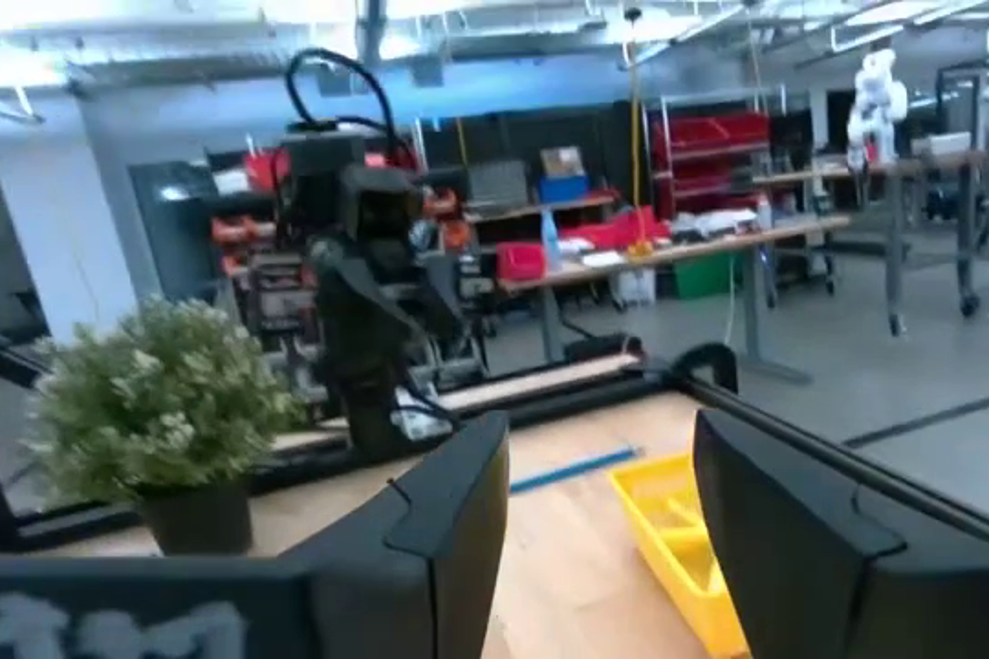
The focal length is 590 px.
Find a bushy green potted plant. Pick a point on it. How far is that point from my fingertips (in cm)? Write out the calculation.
Where the fingertips would meet: at (601, 431), depth ≈ 10.9 cm
Bushy green potted plant: at (163, 401), depth ≈ 42.9 cm
Forward = object depth - fingertip depth = 42.9 - 10.9 = 32.0 cm
Right of the fingertips ≈ -29.0 cm
Down from the fingertips ≈ 3.3 cm
Distance = √(forward² + right² + down²) = √(32.0² + (-29.0)² + 3.3²) = 43.3 cm
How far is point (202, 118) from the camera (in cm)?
457.1
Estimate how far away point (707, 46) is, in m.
5.27
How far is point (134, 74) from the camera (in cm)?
440.1
